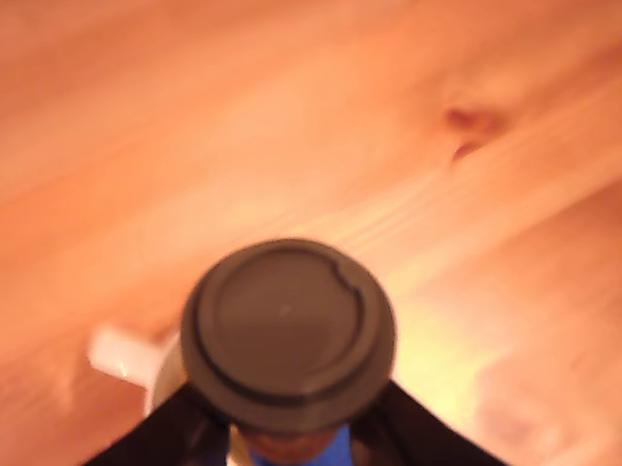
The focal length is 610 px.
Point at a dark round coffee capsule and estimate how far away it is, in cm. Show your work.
Position in the image: (288, 328)
Edges: (182, 336), (394, 336)
Apparent span = 394 − 182 = 212 px
Physical span ≈ 3.1 cm
Depth = focal length × physical span ÷ apparent span = 610 × 3.1 ÷ 212 = 8.9 cm
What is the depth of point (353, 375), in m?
0.084
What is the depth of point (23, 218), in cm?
29.3
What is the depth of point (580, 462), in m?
0.267
